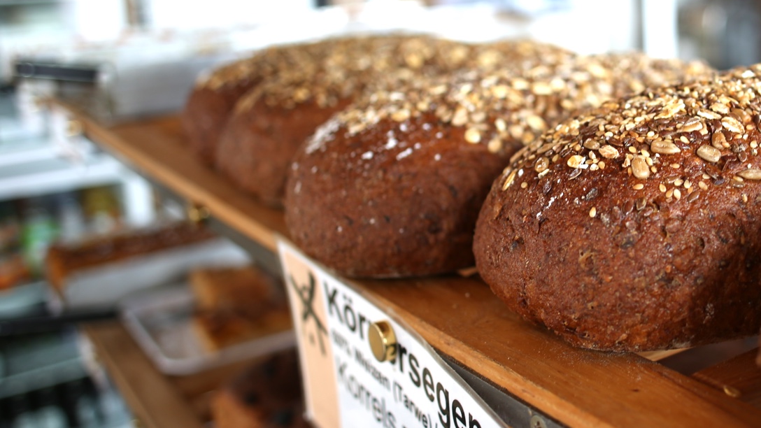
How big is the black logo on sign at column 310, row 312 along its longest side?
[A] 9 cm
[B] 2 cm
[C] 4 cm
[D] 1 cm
[C]
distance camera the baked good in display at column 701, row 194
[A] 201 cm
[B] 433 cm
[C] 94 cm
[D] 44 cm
[D]
